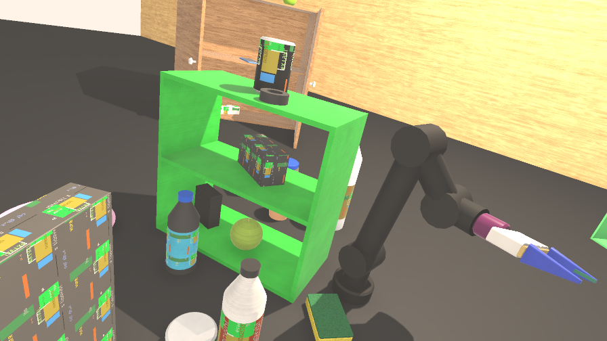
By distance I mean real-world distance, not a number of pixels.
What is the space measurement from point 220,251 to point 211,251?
0.02 metres

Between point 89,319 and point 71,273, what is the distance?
0.10 metres

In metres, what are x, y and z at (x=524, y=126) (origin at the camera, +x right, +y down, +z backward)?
(1.557, -0.308, -2.295)

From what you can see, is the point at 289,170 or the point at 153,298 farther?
the point at 289,170

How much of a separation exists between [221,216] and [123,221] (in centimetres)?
24.6

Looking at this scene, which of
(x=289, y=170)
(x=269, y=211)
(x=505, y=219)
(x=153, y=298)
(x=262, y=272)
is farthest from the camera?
(x=505, y=219)

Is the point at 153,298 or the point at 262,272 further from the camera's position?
the point at 262,272

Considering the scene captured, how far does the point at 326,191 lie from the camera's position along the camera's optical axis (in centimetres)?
63.2

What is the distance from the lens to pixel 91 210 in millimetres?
394

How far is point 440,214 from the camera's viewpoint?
2.032ft

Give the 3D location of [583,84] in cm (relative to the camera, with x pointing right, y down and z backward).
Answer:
(177.7, -54.8, -206.8)

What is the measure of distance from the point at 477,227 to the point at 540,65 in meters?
2.19

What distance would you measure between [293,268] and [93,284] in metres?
0.45

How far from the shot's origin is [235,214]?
954mm

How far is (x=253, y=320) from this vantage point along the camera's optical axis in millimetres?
491

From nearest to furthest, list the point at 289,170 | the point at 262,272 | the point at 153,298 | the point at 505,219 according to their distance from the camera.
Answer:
the point at 153,298 → the point at 262,272 → the point at 289,170 → the point at 505,219

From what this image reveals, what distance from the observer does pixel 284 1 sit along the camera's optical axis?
171.3 centimetres

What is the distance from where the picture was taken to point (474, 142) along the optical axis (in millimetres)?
2501

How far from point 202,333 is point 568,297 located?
1.00m

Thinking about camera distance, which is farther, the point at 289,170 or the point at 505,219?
the point at 505,219

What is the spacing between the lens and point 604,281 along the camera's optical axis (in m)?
1.05

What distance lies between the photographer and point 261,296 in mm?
495

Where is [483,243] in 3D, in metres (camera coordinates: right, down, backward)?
(0.617, 0.250, -1.118)
